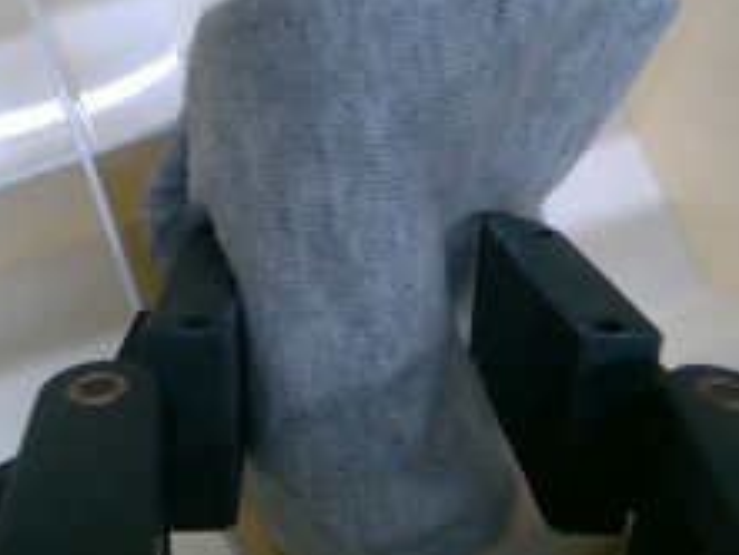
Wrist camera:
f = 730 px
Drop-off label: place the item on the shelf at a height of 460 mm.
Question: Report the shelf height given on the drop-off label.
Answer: The label gives a shelf height of 460 mm.

Question: How far is the surface at (466, 28) from where the picture was taken? Answer in centimetres. Format: JSON
Answer: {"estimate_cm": 7.2}

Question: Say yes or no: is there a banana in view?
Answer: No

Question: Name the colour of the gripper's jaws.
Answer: The gripper's jaws are black.

Question: Tell me how much more distant the surface at (98, 322) is than the grey sock near (376, 165). Answer in centimetres. Format: JSON
Answer: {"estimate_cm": 6.0}

Question: How far back from the lens is the surface at (433, 399)? Answer in centimetres. Format: JSON
Answer: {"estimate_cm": 8.3}

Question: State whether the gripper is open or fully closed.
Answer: Partly open

